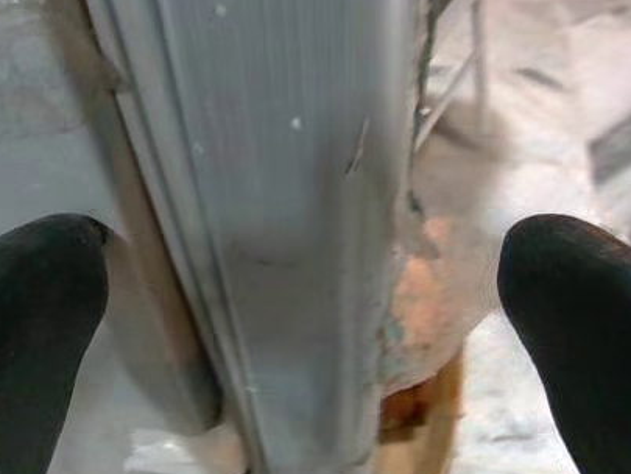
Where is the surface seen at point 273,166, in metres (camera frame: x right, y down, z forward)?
(-0.006, -0.010, 0.088)

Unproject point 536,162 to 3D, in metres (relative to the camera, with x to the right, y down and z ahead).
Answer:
(0.391, -0.132, 1.154)

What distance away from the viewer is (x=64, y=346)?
8.2 centimetres

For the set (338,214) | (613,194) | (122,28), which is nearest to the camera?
(122,28)

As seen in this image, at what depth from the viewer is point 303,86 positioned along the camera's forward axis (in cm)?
7.9

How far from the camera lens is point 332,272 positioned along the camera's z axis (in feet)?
0.348

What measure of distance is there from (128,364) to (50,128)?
61 millimetres

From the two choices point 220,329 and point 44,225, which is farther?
point 220,329

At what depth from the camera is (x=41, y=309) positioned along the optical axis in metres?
0.075

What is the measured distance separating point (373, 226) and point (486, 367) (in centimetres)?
85.1

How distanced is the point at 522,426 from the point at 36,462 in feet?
2.825

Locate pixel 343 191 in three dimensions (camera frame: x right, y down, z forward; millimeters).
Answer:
(4, -7, 93)

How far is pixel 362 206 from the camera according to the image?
0.319 ft

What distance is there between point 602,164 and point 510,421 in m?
0.534

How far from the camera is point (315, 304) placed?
0.113 meters

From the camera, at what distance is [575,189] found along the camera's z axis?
1.112 meters

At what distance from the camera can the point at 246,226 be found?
0.098 m

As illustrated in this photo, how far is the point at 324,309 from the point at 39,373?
5.2 centimetres

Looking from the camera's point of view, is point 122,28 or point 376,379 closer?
point 122,28

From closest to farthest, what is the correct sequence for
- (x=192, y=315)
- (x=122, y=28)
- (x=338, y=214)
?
(x=122, y=28), (x=338, y=214), (x=192, y=315)

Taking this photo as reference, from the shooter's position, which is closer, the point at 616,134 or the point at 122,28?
the point at 122,28

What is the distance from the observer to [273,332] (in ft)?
0.396

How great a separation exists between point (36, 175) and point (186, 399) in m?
0.067
